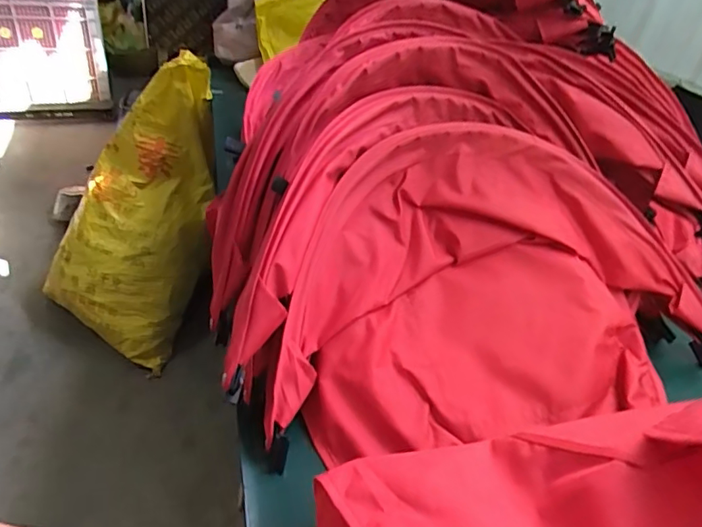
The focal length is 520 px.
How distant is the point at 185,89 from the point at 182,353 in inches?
30.35

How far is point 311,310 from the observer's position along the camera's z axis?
21.93 inches

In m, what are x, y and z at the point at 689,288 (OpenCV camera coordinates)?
(0.435, 0.033, 0.669)

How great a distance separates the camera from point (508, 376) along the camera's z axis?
1.799ft

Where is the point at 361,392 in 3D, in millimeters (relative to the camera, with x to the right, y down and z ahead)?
(11, 132, 532)

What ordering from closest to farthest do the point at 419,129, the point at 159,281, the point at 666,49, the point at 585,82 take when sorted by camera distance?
the point at 419,129 → the point at 585,82 → the point at 666,49 → the point at 159,281

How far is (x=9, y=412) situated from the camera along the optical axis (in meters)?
1.319

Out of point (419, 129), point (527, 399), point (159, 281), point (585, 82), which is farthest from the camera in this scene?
point (159, 281)

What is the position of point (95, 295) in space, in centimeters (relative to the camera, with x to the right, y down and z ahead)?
(-72.1, 9.0, 147.0)

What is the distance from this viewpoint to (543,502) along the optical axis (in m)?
0.382

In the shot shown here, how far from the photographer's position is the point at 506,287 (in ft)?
1.970

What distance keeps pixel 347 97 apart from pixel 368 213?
0.141 metres

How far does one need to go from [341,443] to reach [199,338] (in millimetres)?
1165

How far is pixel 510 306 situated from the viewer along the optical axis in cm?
58.7

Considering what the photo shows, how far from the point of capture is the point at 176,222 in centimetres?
155.1

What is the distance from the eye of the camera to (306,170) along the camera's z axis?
0.572 meters

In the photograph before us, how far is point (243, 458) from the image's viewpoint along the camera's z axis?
51.5 centimetres

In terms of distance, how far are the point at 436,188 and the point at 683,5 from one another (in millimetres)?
1013

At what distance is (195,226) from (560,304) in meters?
1.226

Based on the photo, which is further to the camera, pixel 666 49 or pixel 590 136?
pixel 666 49

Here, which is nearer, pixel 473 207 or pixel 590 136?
pixel 473 207

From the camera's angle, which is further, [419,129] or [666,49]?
[666,49]

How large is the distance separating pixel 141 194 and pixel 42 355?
579 mm
